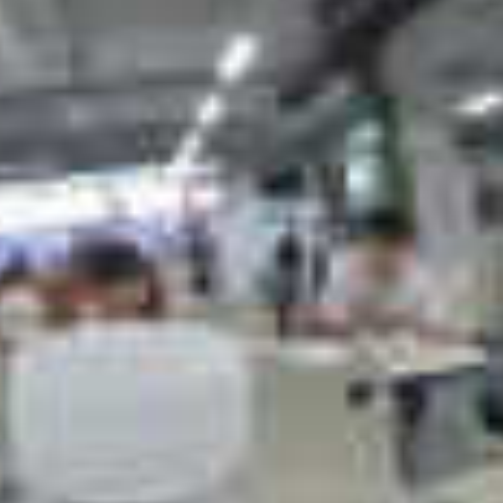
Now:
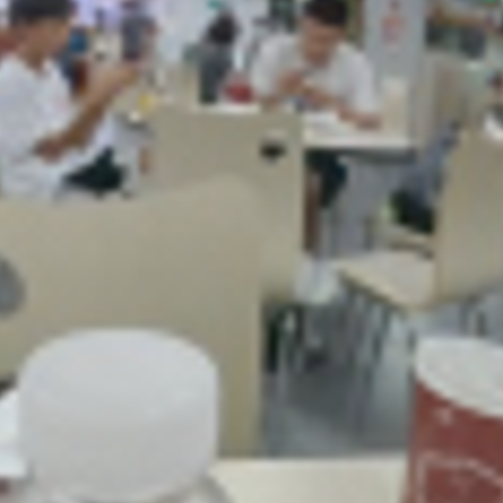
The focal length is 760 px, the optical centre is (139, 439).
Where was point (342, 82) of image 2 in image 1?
[412, 297]
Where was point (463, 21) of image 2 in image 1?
out of view
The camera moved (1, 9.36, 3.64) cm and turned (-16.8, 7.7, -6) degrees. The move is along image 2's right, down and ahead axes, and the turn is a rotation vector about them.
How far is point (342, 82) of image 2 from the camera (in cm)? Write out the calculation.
Same point in image 1: (412, 297)
Lens distortion: too large to triangulate
Depth ≈ 247.3 cm
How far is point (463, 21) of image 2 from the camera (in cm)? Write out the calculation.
Same point in image 1: out of view, so can't triangulate
Depth ≈ 625.9 cm
